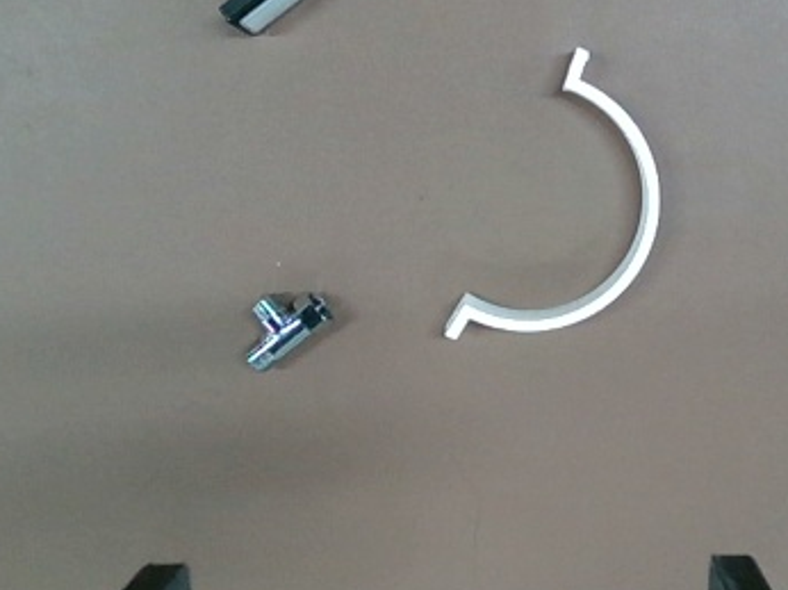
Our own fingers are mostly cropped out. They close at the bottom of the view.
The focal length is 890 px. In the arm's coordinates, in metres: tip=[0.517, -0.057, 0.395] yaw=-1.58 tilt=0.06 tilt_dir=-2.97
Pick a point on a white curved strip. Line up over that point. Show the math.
White curved strip: at (474, 310)
Where the gripper would land: (487, 253)
Error right in the image ≈ -0.009 m
Error up in the image ≈ -0.033 m
Image right, in the arm's axes = (cos(yaw), sin(yaw)) = (cos(-1.58), sin(-1.58)) = (-0.009, -1.000)
Image up, in the arm's axes = (-sin(yaw), cos(yaw)) = (1.000, -0.009)
Move = error right × image right + error up × image up = -0.009 × (-0.009, -1.000) + (-0.033) × (1.000, -0.009) = (-0.033, 0.009) m
Target = tip + move = (0.517, -0.057) + (-0.033, 0.009) = (0.484, -0.048) m
Distance to move = √((-0.033)² + 0.009²) = 0.034 m
Lined up before moving (within 0.02 m)? 0.034 ≥ 0.02, so no
